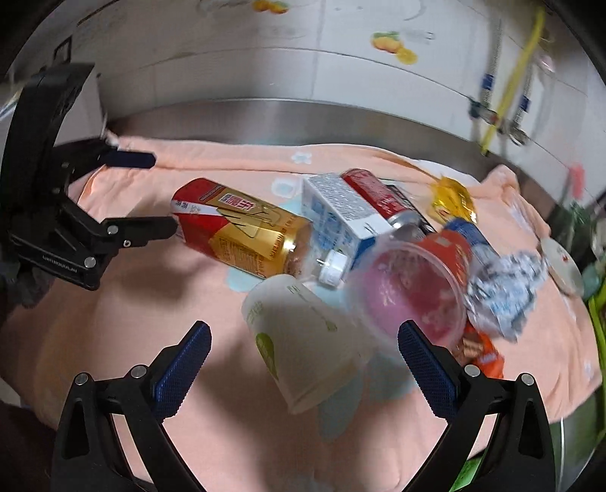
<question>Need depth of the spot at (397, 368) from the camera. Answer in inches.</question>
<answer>Around 6.7 in</answer>
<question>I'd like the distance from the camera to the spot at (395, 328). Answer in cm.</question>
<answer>Around 17.5 cm</answer>
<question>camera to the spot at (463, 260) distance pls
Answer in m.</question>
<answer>Around 0.150 m</answer>
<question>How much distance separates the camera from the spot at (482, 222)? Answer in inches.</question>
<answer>Around 13.9 in</answer>
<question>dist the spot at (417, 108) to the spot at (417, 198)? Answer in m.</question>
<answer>Around 0.215 m</answer>
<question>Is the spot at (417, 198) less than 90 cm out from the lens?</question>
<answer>Yes</answer>
